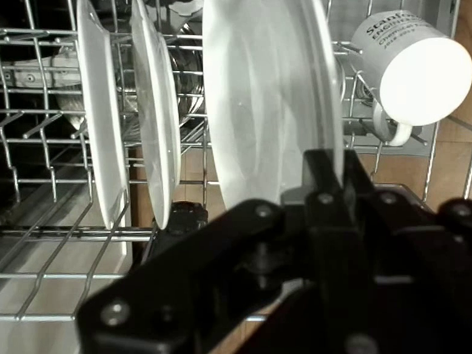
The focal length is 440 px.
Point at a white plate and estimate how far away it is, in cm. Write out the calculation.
Position in the image: (155, 85)
Opposite edges: (147, 12), (168, 217)
Size in pixels = √((168 - 147)² + (217 - 12)²) = 206 px
Actual size ≈ 14.7 cm
Distance from the camera = focal length · actual size / size in pixels = 440 · 14.7 / 206 = 31.4 cm
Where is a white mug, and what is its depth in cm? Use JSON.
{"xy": [411, 64], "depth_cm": 36.9}
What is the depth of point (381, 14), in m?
0.435
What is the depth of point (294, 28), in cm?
17.0
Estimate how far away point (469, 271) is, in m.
0.090
